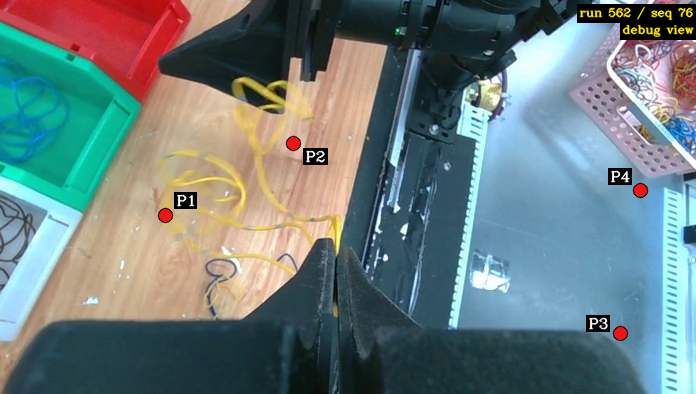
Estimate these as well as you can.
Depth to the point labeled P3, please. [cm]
About 59.8 cm.
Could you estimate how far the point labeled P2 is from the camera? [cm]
About 50.3 cm.
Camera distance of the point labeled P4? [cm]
About 67.5 cm.
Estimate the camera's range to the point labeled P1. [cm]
About 43.9 cm.
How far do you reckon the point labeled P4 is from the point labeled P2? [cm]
About 55.2 cm.
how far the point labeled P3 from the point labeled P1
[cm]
About 61.5 cm.
